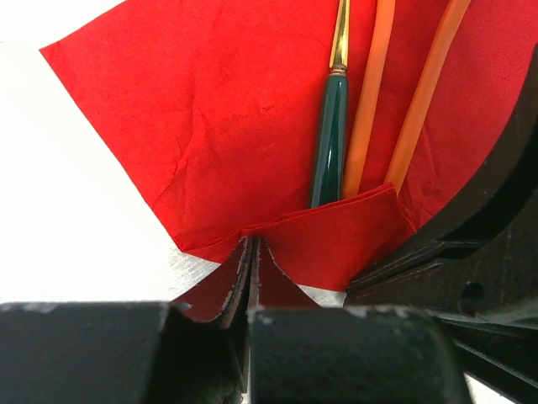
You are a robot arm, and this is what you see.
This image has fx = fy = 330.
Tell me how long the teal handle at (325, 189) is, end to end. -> That's around 5.6 cm.
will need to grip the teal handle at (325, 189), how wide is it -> Around 1.2 cm across.
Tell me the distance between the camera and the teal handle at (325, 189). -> 14.9 cm or so.
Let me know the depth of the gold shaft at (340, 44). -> Depth: 14.2 cm.
